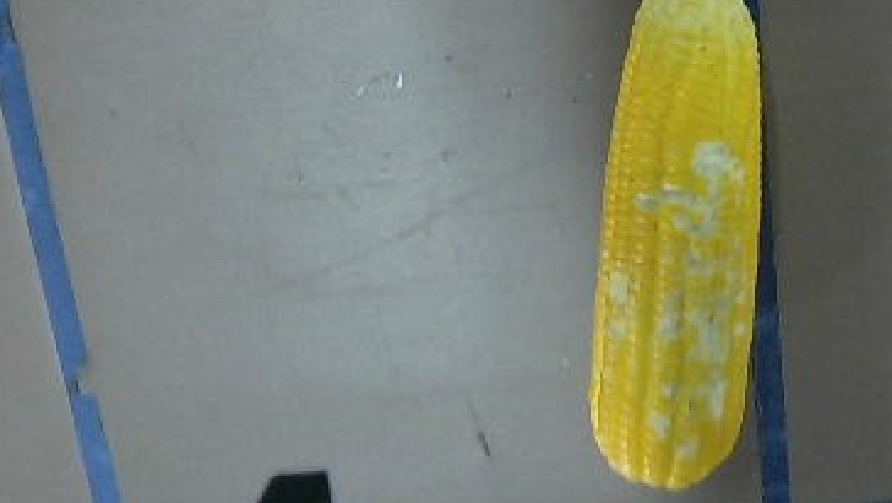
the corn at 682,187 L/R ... right
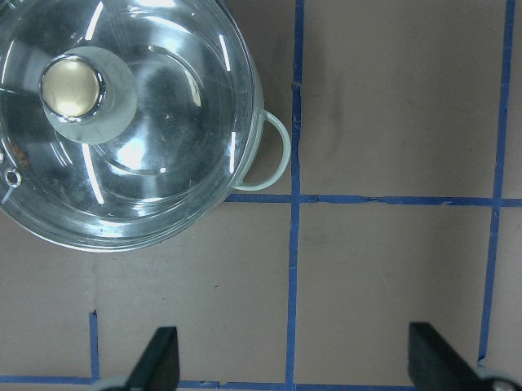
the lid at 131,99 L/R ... left
